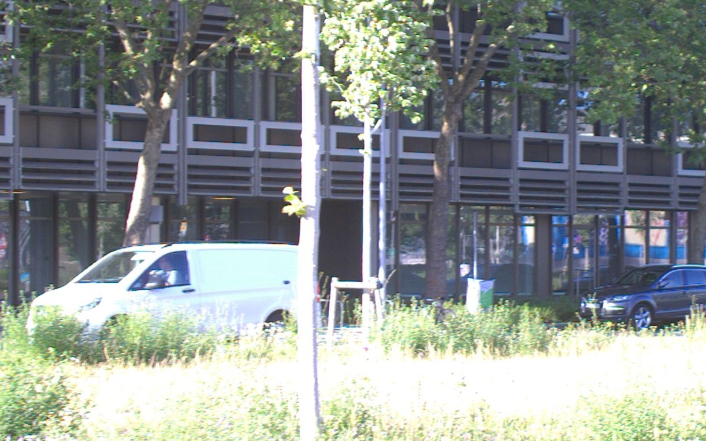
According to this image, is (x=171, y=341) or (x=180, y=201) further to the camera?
(x=180, y=201)

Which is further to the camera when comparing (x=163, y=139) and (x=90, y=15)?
(x=163, y=139)

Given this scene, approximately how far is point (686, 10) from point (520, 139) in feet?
48.8

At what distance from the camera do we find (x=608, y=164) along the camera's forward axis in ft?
207

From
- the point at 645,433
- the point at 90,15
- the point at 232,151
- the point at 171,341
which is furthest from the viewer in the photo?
the point at 232,151

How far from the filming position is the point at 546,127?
63656 mm

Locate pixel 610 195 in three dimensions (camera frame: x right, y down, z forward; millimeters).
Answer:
(8200, -789, 63218)

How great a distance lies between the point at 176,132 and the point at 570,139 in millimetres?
20001

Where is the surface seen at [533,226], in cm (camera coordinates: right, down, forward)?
(573, 21, 6276)

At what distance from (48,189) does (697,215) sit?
997 inches

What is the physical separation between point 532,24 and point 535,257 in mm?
13047

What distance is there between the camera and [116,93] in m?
51.4

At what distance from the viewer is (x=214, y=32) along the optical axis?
150 ft

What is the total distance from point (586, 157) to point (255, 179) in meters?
12.9

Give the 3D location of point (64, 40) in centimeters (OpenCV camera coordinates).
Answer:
(-664, -411, 4597)

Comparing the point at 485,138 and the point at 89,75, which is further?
the point at 485,138

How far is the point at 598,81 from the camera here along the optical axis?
2272 inches

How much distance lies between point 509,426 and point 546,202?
4769cm

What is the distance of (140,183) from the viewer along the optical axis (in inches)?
2051

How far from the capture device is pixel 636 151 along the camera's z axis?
210 feet

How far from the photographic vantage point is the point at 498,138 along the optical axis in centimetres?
6163

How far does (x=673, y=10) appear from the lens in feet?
155

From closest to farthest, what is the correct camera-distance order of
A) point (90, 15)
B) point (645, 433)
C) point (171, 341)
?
point (645, 433) < point (171, 341) < point (90, 15)
